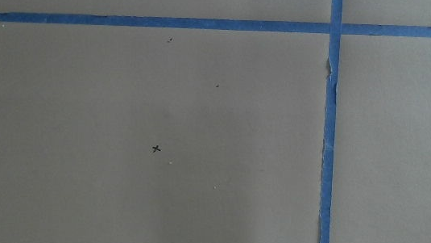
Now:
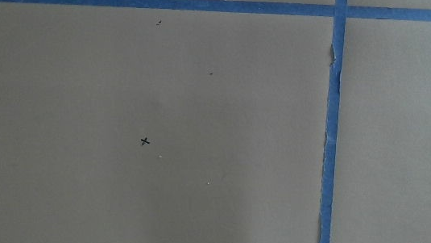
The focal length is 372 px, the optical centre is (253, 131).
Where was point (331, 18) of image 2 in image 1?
[327, 35]
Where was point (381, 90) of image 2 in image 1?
[374, 100]
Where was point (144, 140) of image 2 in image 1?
[156, 148]
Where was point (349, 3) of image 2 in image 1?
[343, 21]
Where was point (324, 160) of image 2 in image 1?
[322, 165]
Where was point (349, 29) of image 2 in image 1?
[343, 44]
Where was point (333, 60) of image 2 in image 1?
[329, 73]
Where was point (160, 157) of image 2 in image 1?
[170, 163]
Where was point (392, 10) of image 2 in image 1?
[383, 27]
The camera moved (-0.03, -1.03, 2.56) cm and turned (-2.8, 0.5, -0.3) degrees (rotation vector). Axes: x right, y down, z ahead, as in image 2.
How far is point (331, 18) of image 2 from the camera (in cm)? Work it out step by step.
Same point in image 1: (327, 35)
Lens distortion: small
With the camera's turn undone = (327, 35) rotated by (2.8, -0.5, 0.3) degrees = (325, 16)
Parallax in x = 325 - 331 = -6 px, too small to triangulate
Depth by eye ≈ 32.2 cm
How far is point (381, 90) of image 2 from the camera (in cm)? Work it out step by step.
Same point in image 1: (374, 100)
Lens distortion: small
With the camera's turn undone = (374, 100) rotated by (2.8, -0.5, 0.3) degrees = (371, 82)
Parallax in x = 371 - 381 = -10 px
Pixels from centre = 371 - 253 = 118 px
Depth = (focal length · move right - pixels from centre · move ahead) / parallax = (372 · (-0.03) - 118 · 2.56) / (-10) = (-11.16 - 302.08) / (-10) = -313.24 / (-10) = 31.3 cm
